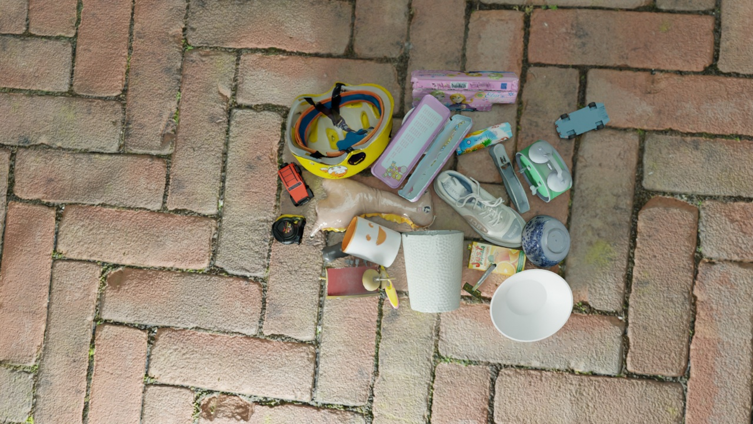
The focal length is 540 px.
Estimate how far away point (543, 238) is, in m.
1.119
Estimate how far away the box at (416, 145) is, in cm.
114.7
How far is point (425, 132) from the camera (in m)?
1.182
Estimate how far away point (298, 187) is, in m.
1.200
